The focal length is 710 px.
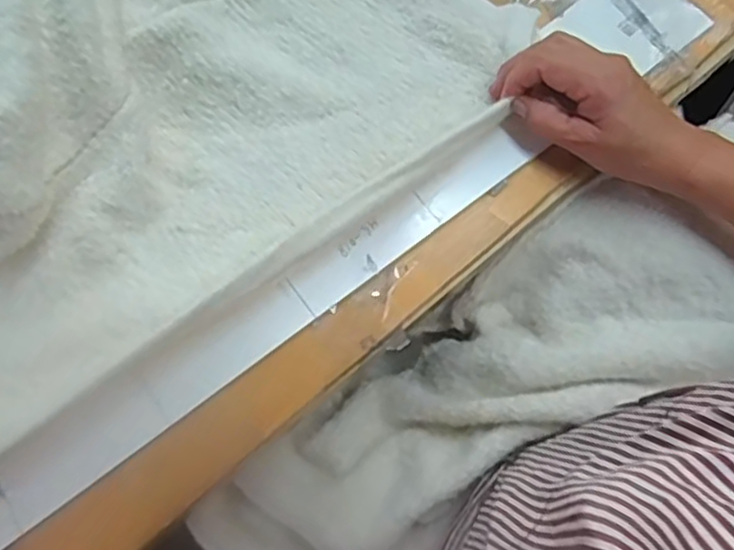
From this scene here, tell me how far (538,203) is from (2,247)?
0.319 metres

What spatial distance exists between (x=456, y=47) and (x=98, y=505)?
355mm

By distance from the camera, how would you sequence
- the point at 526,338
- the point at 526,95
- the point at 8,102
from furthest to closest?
the point at 526,338 → the point at 526,95 → the point at 8,102

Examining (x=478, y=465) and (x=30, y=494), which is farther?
(x=478, y=465)

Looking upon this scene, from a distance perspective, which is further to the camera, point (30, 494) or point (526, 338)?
point (526, 338)

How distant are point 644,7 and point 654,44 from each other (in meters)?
0.032

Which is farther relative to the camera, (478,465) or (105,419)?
(478,465)

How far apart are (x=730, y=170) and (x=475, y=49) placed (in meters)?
0.189

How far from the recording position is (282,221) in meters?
0.449

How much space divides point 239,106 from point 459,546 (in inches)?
12.63

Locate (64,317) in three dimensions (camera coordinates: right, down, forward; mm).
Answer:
(-169, 22, 434)

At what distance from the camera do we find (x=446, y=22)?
0.490m

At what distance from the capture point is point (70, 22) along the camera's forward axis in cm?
42.7

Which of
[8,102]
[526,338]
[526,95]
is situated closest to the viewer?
[8,102]

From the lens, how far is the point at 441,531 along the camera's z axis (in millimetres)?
491

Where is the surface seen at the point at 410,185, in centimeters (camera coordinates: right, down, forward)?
(2.8, -5.8, 45.1)

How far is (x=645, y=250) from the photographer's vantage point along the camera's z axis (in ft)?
1.512

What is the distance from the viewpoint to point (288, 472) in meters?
0.500

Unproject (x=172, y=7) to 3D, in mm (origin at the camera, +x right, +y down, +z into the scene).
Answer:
(-132, -183, 485)

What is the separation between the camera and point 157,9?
48.2cm

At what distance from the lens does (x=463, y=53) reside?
0.482m

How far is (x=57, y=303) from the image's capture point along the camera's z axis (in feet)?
1.436

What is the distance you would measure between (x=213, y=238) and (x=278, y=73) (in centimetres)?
12.8
